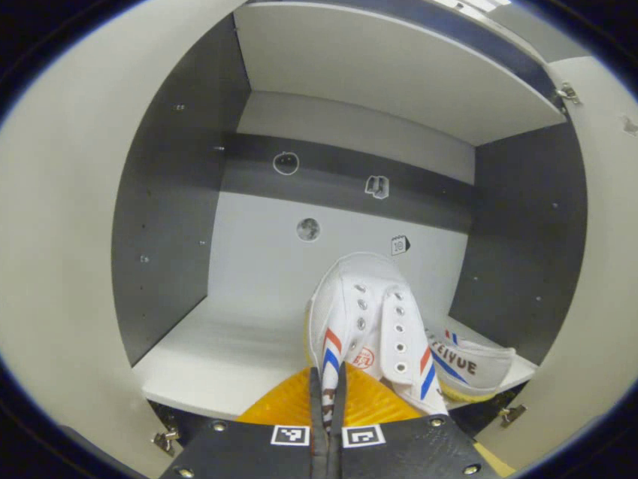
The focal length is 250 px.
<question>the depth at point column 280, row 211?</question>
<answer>295 millimeters</answer>
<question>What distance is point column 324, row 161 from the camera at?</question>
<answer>290 millimeters</answer>
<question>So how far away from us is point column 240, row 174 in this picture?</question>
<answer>275 millimeters</answer>
